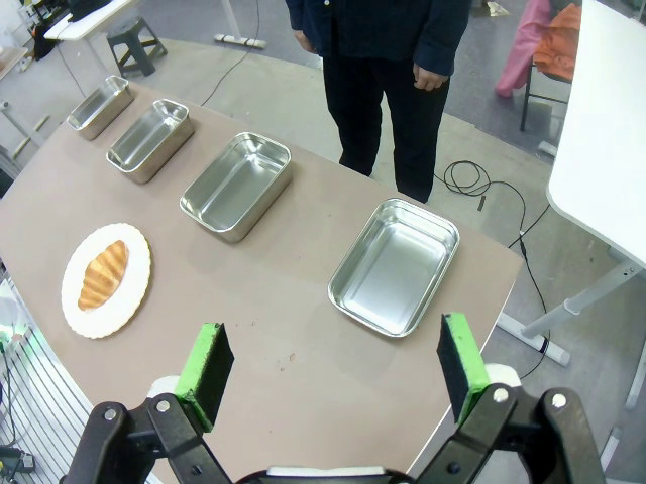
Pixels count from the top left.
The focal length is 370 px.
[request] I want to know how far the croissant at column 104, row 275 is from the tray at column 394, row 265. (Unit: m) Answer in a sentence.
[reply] The croissant at column 104, row 275 and the tray at column 394, row 265 sit about 0.485 meters from each other.
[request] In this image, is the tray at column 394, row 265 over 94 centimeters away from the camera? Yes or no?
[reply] no
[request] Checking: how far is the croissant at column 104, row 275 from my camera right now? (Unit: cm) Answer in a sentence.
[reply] In this image, the depth of the croissant at column 104, row 275 is roughly 55.3 centimeters.
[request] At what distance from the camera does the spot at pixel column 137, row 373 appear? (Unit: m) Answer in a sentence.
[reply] Seen from the camera, the spot at pixel column 137, row 373 lies at a depth of 0.512 meters.
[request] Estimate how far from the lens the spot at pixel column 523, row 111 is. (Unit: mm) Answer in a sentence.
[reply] The camera sees the spot at pixel column 523, row 111 at a depth of 1627 millimeters.
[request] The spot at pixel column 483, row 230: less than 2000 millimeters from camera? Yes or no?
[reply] yes
